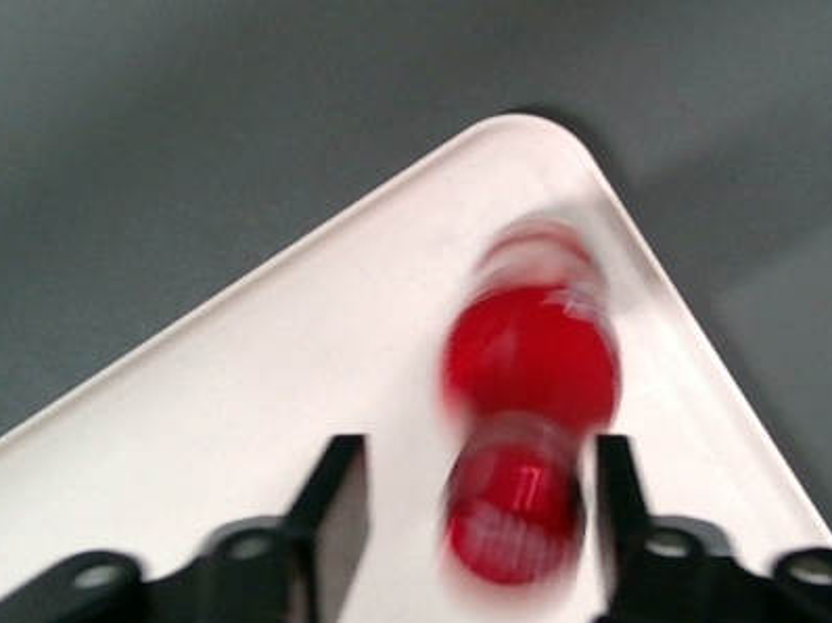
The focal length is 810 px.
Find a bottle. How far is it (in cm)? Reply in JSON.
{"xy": [532, 368], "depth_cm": 19.1}
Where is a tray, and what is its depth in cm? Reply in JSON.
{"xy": [197, 435], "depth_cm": 34.0}
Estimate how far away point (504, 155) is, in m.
0.317
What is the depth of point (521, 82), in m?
0.315
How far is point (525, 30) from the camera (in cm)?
31.2
